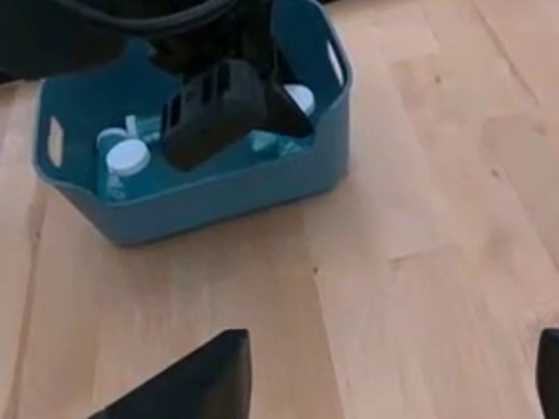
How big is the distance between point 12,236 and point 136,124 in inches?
4.81

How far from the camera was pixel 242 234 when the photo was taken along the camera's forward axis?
43.7 cm

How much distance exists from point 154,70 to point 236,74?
213 millimetres

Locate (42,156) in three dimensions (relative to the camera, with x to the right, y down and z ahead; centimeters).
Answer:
(-14.6, -3.2, 41.5)

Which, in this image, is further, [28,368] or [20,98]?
[20,98]

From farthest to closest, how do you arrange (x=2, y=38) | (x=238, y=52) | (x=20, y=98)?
(x=20, y=98) > (x=238, y=52) > (x=2, y=38)

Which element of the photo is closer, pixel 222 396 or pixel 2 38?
pixel 222 396

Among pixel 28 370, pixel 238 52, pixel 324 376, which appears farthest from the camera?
pixel 28 370

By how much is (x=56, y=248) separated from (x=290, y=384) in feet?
0.687

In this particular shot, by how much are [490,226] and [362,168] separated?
0.102 metres

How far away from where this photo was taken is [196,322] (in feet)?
1.302

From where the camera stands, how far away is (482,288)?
0.367m

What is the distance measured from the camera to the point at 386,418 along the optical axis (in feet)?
1.076

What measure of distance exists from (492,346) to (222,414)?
28.8cm

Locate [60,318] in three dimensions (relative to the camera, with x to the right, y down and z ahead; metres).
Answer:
(-0.139, 0.070, 0.422)

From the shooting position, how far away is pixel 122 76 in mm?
492

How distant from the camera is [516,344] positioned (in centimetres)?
33.8

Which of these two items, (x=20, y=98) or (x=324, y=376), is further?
(x=20, y=98)

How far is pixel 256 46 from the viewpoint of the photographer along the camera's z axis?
335 mm

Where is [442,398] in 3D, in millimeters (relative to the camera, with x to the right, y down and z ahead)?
(86, 99, 328)

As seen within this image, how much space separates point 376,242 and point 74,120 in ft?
0.772

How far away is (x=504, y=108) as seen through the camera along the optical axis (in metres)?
0.464

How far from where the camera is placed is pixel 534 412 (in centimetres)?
31.2
